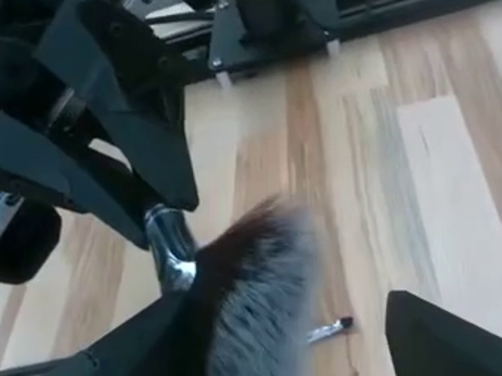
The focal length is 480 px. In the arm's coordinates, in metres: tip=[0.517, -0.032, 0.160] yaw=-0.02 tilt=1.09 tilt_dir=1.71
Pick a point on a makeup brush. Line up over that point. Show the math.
Makeup brush: at (256, 370)
Where the gripper would land: (288, 306)
Error right in the picture ≈ -0.008 m
Error up in the picture ≈ -0.014 m
Picture right, in the arm's axes = (cos(yaw), sin(yaw)) = (cos(-0.02), sin(-0.02)) = (1.000, -0.020)
Picture up, in the arm's axes = (-sin(yaw), cos(yaw)) = (0.020, 1.000)
Move = error right × picture right + error up × picture up = -0.008 × (1.000, -0.020) + (-0.014) × (0.020, 1.000) = (-0.008, -0.014) m
New position = tip + move = (0.517, -0.032) + (-0.008, -0.014) = (0.509, -0.046) m
Length of the move = √((-0.008)² + (-0.014)²) = 0.016 m
Already lined up (within 0.02 m)? 0.016 < 0.02, so yes
